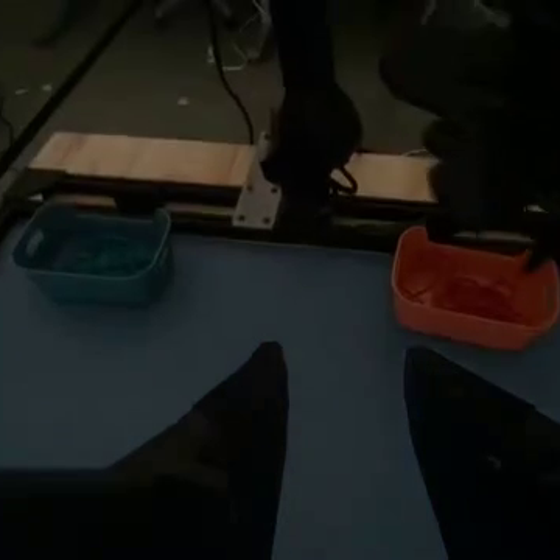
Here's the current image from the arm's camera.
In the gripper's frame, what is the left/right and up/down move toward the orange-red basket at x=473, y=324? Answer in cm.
14.6 cm to the right; 14.1 cm down

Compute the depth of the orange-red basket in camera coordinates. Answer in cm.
47.3 cm

